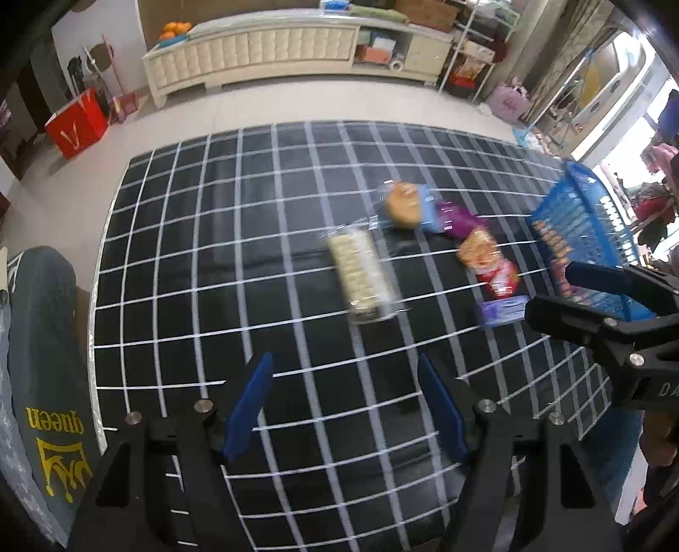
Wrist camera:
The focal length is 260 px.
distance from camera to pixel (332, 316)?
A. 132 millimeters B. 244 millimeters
B
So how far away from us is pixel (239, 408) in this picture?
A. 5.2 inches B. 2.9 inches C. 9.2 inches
B
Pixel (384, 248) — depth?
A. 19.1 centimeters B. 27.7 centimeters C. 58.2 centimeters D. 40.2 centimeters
B
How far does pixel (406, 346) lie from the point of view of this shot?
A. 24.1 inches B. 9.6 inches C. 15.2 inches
B
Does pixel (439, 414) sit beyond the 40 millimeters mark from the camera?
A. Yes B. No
A
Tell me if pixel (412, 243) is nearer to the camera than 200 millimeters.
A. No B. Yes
A
